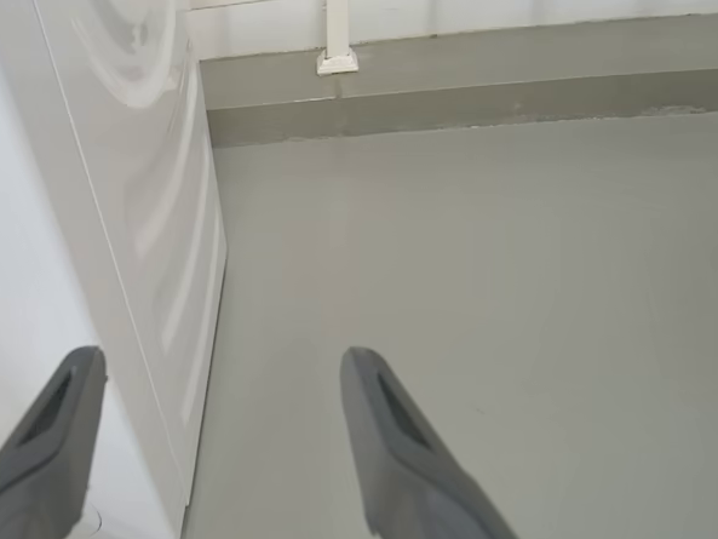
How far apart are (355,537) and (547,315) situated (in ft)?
1.198

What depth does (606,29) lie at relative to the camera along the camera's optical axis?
51.01 inches

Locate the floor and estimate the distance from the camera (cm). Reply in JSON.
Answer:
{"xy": [641, 317], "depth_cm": 75.8}

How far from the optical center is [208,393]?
25.45 inches

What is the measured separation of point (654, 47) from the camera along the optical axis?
1.206 meters

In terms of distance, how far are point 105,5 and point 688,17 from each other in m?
1.267

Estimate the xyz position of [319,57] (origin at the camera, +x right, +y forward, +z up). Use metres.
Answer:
(-0.084, 1.231, 0.419)

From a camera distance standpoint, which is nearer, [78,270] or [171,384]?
[78,270]

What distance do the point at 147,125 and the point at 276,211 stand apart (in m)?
0.509

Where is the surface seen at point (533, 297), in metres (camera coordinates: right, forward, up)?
(0.201, 0.784, -0.035)

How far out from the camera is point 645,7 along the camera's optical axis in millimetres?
1348

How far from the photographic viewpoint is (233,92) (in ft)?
3.758

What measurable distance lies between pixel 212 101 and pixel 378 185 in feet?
1.217

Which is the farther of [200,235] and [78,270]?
[200,235]

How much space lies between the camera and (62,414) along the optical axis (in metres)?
0.080

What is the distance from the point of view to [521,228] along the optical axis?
2.957 feet

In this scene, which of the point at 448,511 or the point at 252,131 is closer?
the point at 448,511

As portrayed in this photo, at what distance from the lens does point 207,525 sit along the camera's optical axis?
52.0 centimetres
